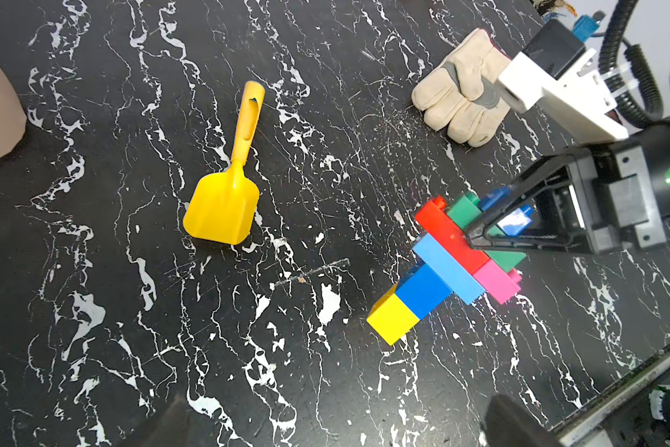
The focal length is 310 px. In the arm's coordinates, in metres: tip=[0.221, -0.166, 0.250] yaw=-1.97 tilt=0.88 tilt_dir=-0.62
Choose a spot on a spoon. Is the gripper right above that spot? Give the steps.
Spoon: at (224, 202)
Going straight down, the gripper lands at: (279, 384)
Offset right in the picture ≈ -0.073 m
Offset up in the picture ≈ 0.171 m
Picture right, in the arm's axes = (cos(yaw), sin(yaw)) = (cos(-1.97), sin(-1.97)) = (-0.389, -0.921)
Picture up, in the arm's axes = (-sin(yaw), cos(yaw)) = (0.921, -0.389)
Move = offset right × picture right + offset up × picture up = -0.073 × (-0.389, -0.921) + 0.171 × (0.921, -0.389) = (0.186, 0.001) m
Goal = tip + move = (0.221, -0.166) + (0.186, 0.001) = (0.407, -0.165) m
Length of the move = √(0.186² + 0.001²) = 0.186 m
Lined up (within 0.02 m)? 0.186 ≥ 0.02, so no
